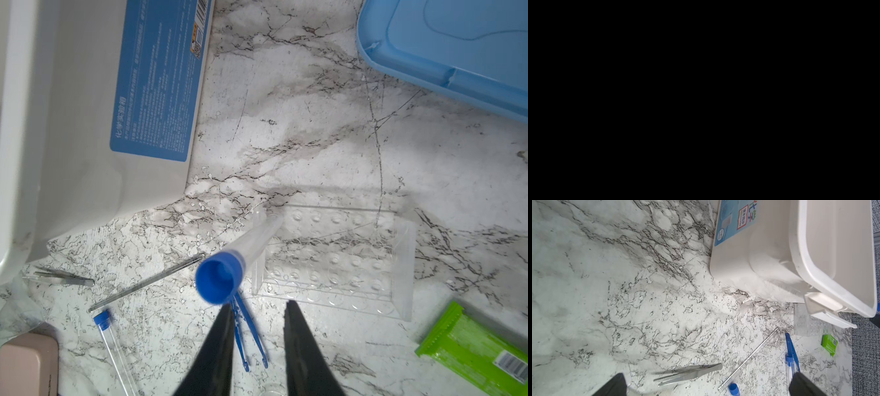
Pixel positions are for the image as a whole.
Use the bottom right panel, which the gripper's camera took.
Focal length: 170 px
Figure out the distance from the fingertips to the metal tweezers at x=688, y=374.
Options: 17.8 centimetres | 4.2 centimetres | 11.0 centimetres | 6.8 centimetres
17.8 centimetres
